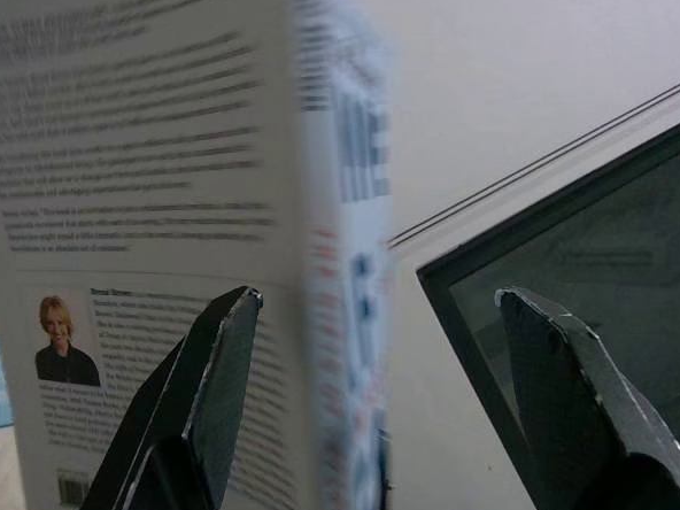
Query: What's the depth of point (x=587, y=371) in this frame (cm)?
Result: 7.4 centimeters
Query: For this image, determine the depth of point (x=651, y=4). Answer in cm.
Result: 78.7 centimeters
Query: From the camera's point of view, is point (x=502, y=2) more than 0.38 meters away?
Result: yes
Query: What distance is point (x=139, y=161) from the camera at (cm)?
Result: 12.9 centimeters
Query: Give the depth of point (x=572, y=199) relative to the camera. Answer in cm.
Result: 84.3 centimeters
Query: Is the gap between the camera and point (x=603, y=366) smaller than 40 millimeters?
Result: no
